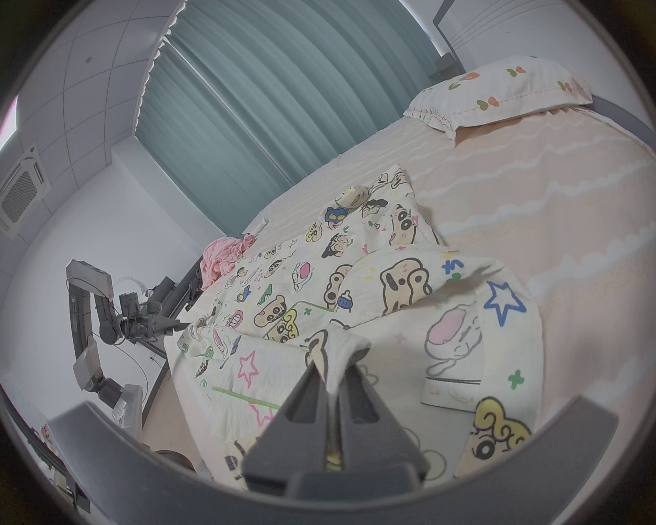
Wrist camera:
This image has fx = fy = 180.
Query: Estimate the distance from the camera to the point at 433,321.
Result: 10.3 cm
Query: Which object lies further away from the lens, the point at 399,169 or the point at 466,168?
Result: the point at 399,169
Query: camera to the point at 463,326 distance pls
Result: 8.4 cm
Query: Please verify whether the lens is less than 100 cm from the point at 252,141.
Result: no
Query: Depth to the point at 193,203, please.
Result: 221.2 cm
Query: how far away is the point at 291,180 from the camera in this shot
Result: 165.1 cm
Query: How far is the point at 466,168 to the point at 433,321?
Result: 21.4 cm
